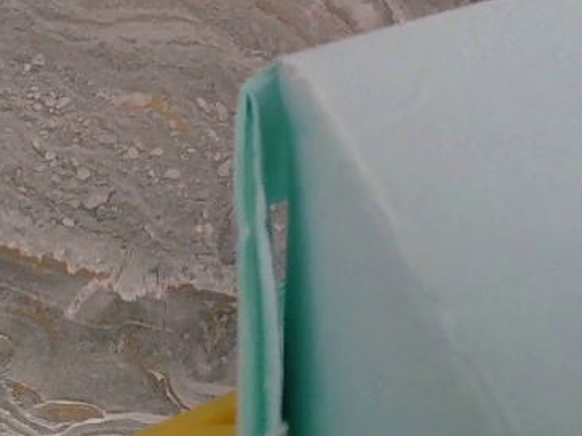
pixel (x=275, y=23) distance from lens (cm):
19
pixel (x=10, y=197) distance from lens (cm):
16
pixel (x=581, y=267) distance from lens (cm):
7
